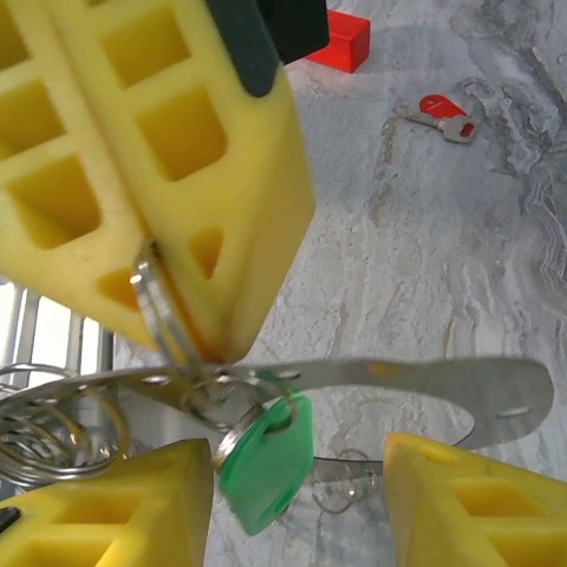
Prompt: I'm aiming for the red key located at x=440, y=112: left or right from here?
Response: right

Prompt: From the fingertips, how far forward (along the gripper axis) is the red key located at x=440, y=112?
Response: 28.2 cm

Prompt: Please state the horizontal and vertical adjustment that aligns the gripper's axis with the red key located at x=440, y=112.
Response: 10.6 cm right, 4.2 cm up

